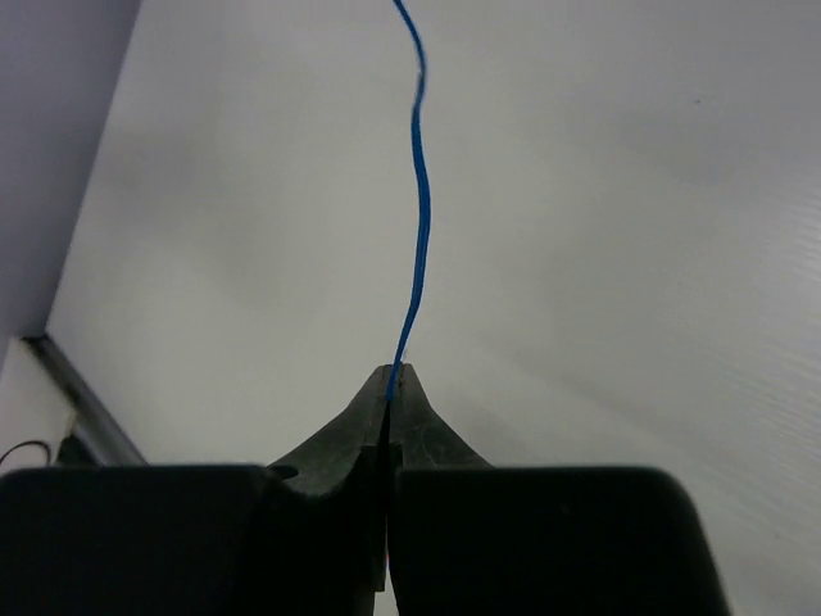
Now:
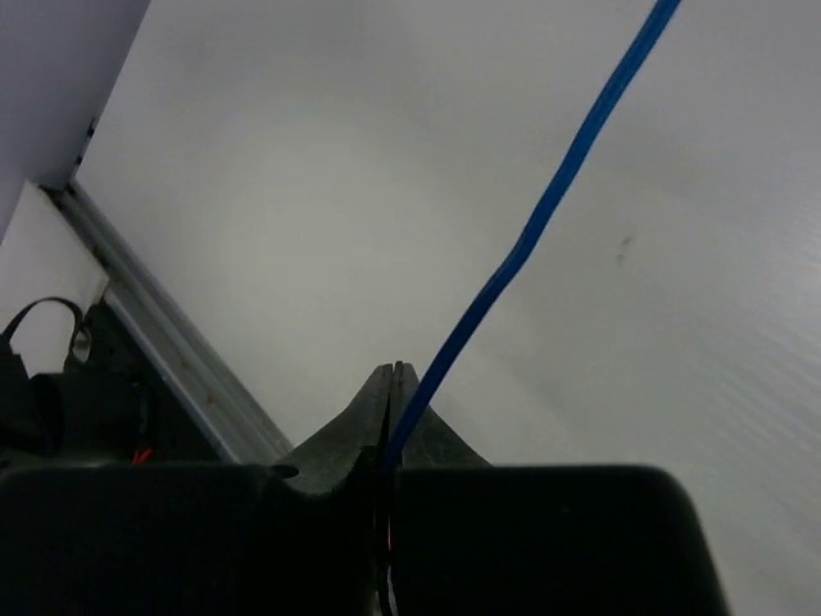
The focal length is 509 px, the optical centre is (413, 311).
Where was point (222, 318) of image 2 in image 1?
[159, 438]
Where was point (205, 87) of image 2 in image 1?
[132, 246]
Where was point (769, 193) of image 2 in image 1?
[492, 304]
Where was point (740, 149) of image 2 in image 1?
[471, 271]
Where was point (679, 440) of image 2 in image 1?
hidden
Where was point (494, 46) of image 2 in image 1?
[313, 202]
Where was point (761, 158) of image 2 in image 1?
[484, 277]
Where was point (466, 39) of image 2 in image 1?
[295, 197]
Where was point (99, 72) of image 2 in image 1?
[58, 237]
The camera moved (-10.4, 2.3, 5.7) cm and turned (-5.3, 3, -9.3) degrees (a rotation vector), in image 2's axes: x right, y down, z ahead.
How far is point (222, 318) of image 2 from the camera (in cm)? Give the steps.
Same point in image 1: (159, 438)
Lens distortion: small
With the camera's turn undone = (159, 438) rotated by (5.3, -3, 9.3) degrees = (115, 347)
Disparity in x = 115 - 222 = -107 px
Pixels from centre = 115 - 413 = -298 px
Depth = (focal length · move right - pixels from centre · move ahead) / disparity = (509 · (-10.4) - (-298) · 5.7) / (-107) = (-5293.6 - (-1698.6)) / (-107) = -3595 / (-107) = 33.6 cm
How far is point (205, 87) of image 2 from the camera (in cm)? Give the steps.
Same point in image 1: (132, 246)
Lens distortion: small
With the camera's turn undone = (132, 246) rotated by (5.3, -3, 9.3) degrees = (109, 145)
Disparity in x = 109 - 205 = -96 px
Pixels from centre = 109 - 413 = -304 px
Depth = (focal length · move right - pixels from centre · move ahead) / disparity = (509 · (-10.4) - (-304) · 5.7) / (-96) = (-5293.6 - (-1732.8)) / (-96) = -3560.8 / (-96) = 37.1 cm
